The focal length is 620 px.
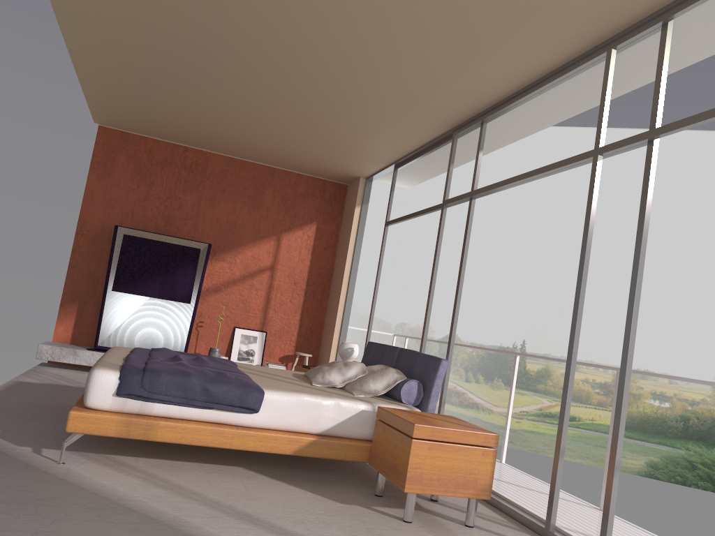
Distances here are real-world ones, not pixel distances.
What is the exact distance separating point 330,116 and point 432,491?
13.3ft

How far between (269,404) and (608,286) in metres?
21.5

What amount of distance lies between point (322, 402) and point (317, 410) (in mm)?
63

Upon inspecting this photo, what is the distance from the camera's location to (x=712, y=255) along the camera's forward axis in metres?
22.0

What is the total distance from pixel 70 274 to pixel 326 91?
443 cm

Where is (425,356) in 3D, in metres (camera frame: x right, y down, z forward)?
(0.53, 0.68, 4.78)

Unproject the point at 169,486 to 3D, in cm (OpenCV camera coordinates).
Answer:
(-106, 123, 349)

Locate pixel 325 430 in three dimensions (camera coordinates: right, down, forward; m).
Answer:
(-0.22, 1.08, 4.13)

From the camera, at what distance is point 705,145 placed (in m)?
22.6

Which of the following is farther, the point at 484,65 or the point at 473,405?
the point at 473,405

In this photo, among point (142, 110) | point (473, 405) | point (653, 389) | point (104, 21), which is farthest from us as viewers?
point (473, 405)

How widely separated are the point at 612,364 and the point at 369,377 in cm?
2027

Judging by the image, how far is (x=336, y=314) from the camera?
849 centimetres

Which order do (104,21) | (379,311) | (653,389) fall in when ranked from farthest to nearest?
(379,311)
(653,389)
(104,21)

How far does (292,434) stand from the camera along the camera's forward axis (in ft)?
13.2

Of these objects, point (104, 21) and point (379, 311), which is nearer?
point (104, 21)

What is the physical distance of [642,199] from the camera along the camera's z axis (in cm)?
351

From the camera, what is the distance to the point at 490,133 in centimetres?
610

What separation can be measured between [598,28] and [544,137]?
2204 centimetres

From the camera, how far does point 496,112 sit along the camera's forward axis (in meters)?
5.34

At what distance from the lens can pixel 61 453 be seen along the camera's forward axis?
358cm

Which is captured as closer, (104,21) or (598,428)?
(104,21)

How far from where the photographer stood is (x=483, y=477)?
367 cm
